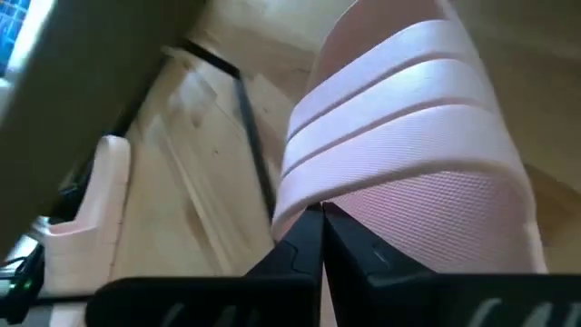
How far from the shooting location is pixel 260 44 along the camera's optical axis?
27.8 centimetres

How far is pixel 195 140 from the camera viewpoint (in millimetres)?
311

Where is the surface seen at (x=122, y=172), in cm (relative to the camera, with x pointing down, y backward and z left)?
(1.1, -38.7, 23.1)

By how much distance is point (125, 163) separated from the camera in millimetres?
392

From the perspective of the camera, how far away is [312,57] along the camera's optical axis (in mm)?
225

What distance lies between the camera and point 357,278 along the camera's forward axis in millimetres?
63

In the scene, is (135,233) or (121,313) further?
(135,233)

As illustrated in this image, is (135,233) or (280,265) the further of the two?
(135,233)

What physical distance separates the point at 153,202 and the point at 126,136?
18.1 centimetres

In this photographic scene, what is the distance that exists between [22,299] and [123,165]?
40.3 cm

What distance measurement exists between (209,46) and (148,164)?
0.17 metres

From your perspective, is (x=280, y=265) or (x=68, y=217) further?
(x=68, y=217)

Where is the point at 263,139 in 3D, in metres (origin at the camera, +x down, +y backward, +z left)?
(-0.020, -0.238, 0.026)

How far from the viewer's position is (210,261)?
9.48 inches

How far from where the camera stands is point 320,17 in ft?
0.76

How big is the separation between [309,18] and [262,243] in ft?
0.60

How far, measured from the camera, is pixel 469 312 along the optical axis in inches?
1.40
